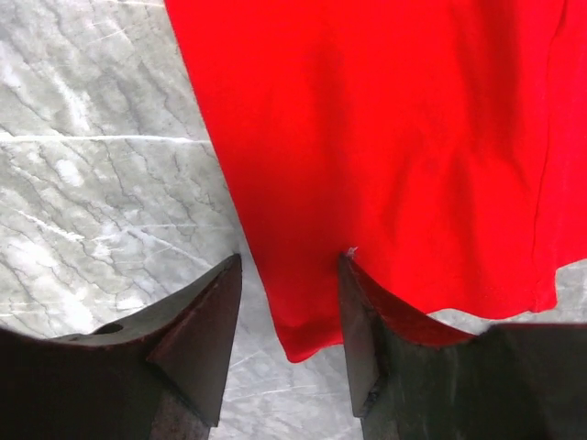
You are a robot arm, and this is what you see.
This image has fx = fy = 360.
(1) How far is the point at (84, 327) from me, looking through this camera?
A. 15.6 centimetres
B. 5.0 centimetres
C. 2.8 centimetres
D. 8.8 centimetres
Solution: A.
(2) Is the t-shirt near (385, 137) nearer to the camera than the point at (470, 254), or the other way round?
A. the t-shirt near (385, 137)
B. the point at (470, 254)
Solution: A.
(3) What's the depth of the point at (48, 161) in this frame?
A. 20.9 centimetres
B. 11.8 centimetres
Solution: B.
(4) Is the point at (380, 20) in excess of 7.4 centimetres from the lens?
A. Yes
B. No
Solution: A.
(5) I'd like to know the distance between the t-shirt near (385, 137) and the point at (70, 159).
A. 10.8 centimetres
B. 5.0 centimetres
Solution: A.
